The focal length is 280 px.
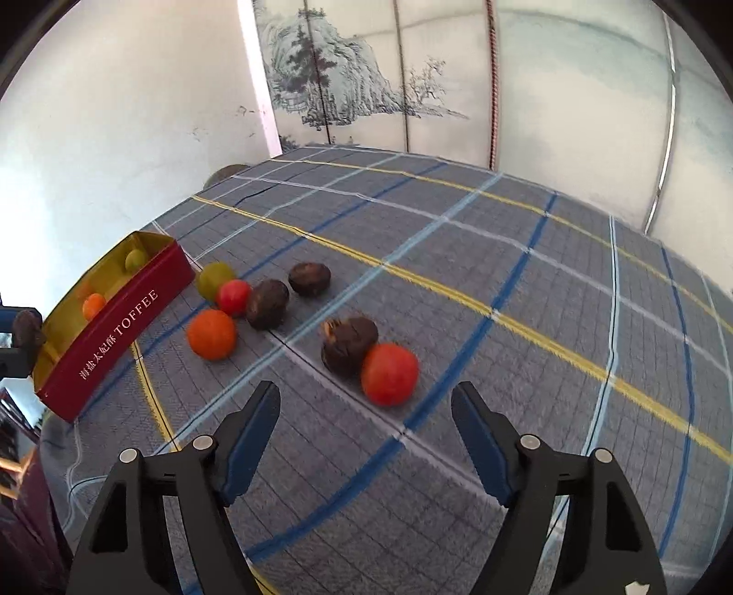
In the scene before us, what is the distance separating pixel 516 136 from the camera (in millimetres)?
579

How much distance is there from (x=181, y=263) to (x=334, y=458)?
9.84 inches

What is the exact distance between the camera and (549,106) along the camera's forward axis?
454 mm

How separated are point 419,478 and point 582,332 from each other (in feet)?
0.535

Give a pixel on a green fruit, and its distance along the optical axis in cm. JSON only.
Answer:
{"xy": [214, 279], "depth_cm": 21.8}

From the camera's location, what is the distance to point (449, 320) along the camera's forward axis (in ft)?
0.640

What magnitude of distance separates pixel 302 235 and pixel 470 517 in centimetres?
29.8

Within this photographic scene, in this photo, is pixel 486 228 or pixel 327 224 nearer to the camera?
pixel 486 228

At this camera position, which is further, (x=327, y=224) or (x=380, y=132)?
(x=380, y=132)

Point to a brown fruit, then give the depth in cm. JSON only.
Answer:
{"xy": [348, 343], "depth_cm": 15.3}

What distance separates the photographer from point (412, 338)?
0.618 ft

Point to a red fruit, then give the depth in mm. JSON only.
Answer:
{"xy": [390, 374], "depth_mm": 141}

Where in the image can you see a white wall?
(115, 115)

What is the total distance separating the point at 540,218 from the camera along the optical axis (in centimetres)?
29.2

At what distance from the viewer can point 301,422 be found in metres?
0.153

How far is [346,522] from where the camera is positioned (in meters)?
0.110

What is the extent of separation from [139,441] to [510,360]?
0.886 feet

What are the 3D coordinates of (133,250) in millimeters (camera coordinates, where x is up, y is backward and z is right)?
(93, -315, -350)

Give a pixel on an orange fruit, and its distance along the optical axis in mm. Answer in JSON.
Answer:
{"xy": [212, 334], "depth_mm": 176}

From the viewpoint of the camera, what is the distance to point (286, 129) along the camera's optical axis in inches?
57.41

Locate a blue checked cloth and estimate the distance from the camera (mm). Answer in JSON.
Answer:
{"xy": [504, 284], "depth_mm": 215}

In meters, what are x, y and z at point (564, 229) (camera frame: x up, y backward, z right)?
(0.101, -0.272, 0.246)

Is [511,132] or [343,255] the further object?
[511,132]
